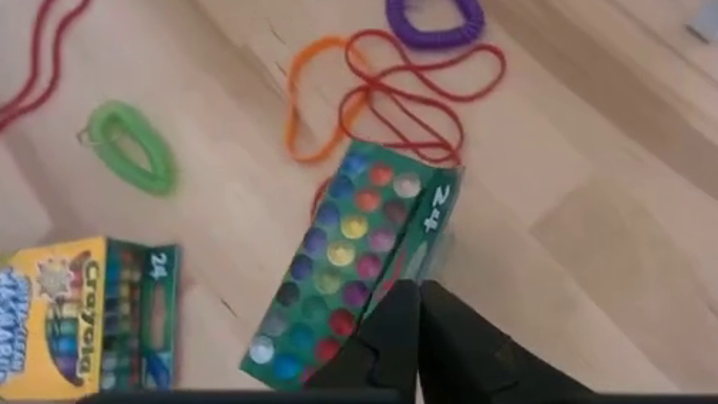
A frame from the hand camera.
is the point at x=514, y=174 further away than 4.9 inches from cam
Answer: yes
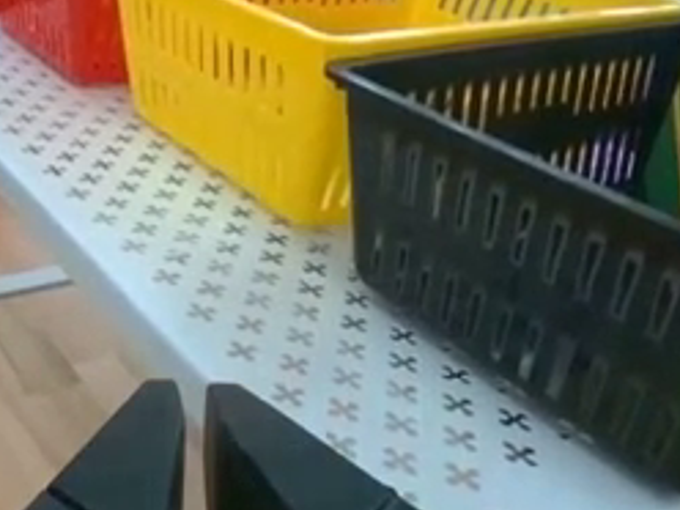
is the point at x=640, y=505 further away than 10 inches from cam
Answer: no
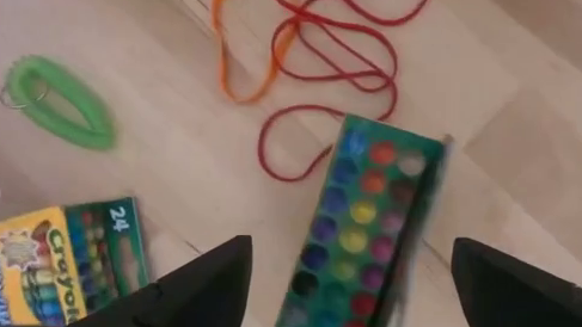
is the point at x=481, y=290 further away than 7.8 inches from cam
Answer: no
